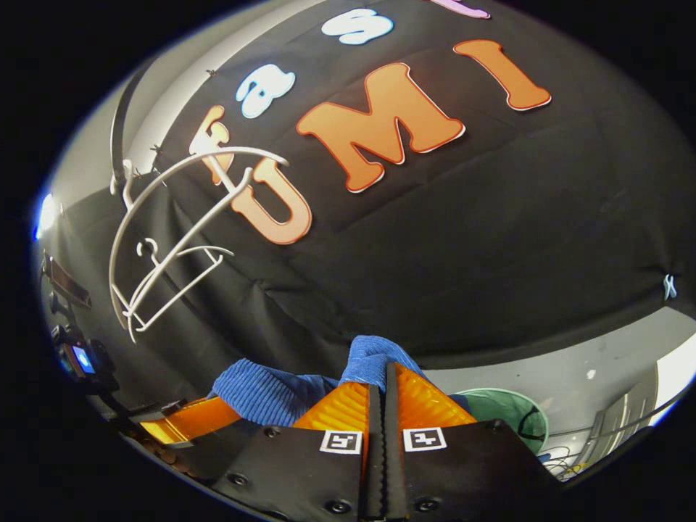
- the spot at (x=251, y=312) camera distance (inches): 34.6
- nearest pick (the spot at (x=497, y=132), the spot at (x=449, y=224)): spot at (x=497, y=132)
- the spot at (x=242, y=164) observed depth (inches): 26.0
